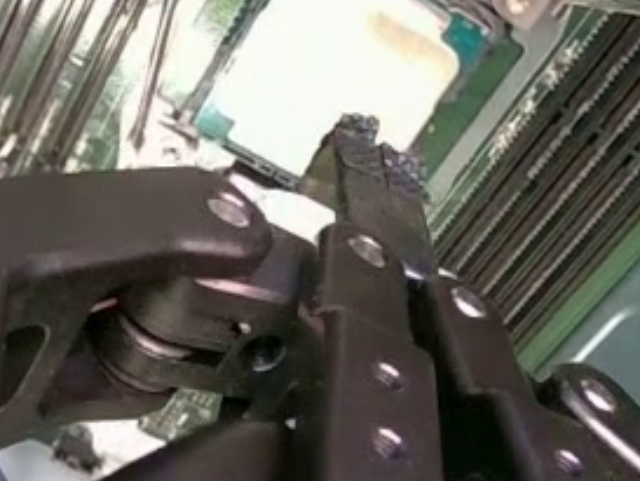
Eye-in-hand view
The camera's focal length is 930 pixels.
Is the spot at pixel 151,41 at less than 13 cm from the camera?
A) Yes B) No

B) No

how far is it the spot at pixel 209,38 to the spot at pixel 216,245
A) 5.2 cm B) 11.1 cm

B) 11.1 cm

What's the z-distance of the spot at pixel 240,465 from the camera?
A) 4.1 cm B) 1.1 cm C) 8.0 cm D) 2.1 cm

C) 8.0 cm

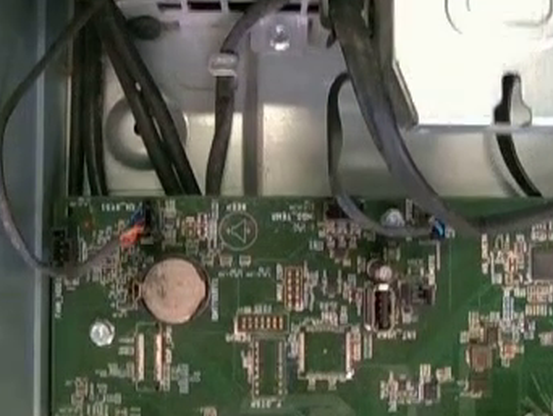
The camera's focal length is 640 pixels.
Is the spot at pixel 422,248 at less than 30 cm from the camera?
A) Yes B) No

A) Yes

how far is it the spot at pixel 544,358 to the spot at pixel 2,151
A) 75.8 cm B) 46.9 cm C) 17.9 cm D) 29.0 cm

C) 17.9 cm

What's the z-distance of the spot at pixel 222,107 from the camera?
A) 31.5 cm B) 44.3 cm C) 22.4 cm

C) 22.4 cm

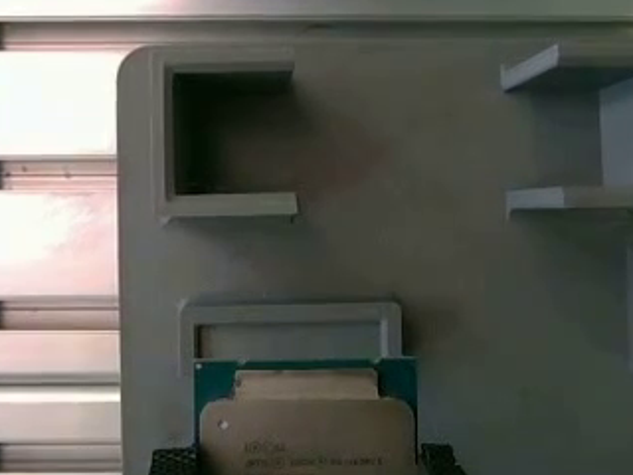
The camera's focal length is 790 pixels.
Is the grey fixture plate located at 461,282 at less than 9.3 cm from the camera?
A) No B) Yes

A) No

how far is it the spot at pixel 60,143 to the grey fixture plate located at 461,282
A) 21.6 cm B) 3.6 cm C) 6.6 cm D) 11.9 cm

D) 11.9 cm

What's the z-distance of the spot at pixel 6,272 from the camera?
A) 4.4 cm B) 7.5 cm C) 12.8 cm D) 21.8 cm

D) 21.8 cm

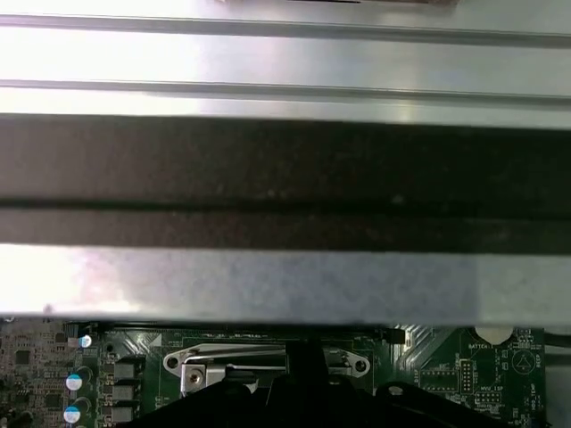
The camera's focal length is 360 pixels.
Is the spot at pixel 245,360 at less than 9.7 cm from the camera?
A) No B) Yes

A) No

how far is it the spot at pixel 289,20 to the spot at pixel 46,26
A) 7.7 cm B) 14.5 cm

B) 14.5 cm

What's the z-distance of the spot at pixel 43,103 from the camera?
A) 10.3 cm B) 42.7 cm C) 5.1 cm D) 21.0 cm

D) 21.0 cm

